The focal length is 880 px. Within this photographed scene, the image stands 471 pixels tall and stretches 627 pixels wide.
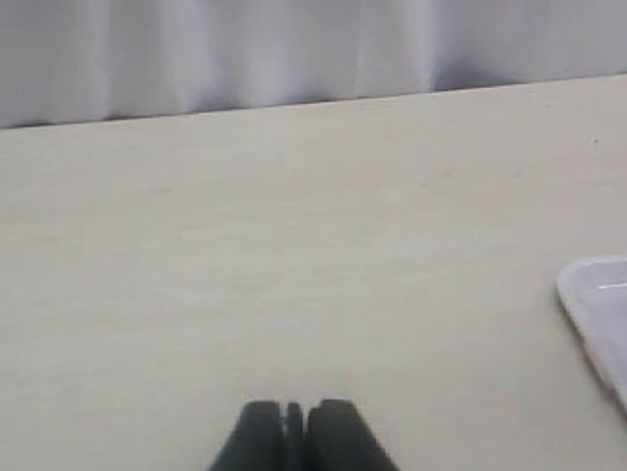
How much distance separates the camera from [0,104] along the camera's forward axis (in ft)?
2.156

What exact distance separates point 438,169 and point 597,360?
217 mm

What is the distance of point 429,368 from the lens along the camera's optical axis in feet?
1.394

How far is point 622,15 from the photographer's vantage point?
0.720 meters

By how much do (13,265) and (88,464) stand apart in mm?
177

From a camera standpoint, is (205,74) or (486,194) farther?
(205,74)

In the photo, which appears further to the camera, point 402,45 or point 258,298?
point 402,45

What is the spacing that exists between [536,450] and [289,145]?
331mm

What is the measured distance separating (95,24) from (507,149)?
0.306 meters

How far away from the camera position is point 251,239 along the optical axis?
1.744 ft

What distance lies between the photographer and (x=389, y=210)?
55.8cm

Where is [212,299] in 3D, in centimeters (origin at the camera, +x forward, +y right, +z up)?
(47.8, -5.5, -3.5)

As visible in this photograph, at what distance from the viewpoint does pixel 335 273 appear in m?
0.497

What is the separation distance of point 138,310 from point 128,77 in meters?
0.253

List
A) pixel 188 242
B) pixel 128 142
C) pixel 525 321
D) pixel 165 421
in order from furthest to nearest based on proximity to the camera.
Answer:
pixel 128 142, pixel 188 242, pixel 525 321, pixel 165 421

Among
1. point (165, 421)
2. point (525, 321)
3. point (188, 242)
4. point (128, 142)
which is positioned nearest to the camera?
point (165, 421)

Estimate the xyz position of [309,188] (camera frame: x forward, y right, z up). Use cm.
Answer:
(58.6, -0.3, 3.1)

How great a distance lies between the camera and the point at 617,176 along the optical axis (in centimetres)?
59.1

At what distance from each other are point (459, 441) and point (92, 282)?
22.9cm

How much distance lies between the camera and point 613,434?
0.384 m

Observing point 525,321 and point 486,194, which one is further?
point 486,194

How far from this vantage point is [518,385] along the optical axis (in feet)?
1.352

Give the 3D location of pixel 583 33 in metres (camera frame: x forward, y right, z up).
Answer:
(0.722, 0.217, 0.163)
